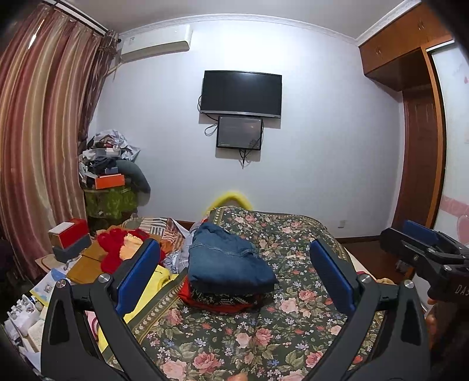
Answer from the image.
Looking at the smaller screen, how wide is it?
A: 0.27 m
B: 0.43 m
A
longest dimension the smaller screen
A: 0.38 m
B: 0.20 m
A
